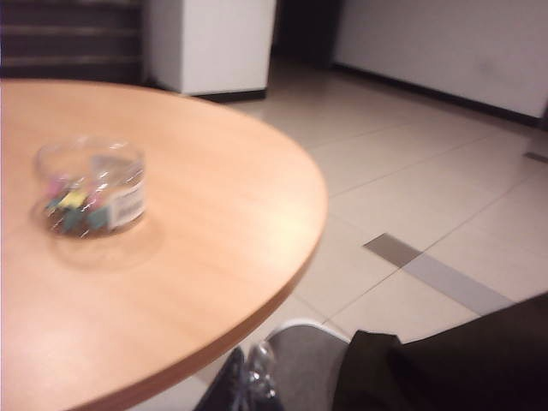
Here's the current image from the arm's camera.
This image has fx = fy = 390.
Identify the one closer to the camera: the grey chair seat at x=304, y=360 or point x=89, y=343. Reply in plain English.
Answer: Looking at the grey chair seat at x=304, y=360 and point x=89, y=343, what sits nearer the lens is point x=89, y=343.
quick q: point x=357, y=318 farther from cam than point x=523, y=292?
Answer: nope
Find out if point x=450, y=38 is farther than 2 metres from the camera
Answer: yep
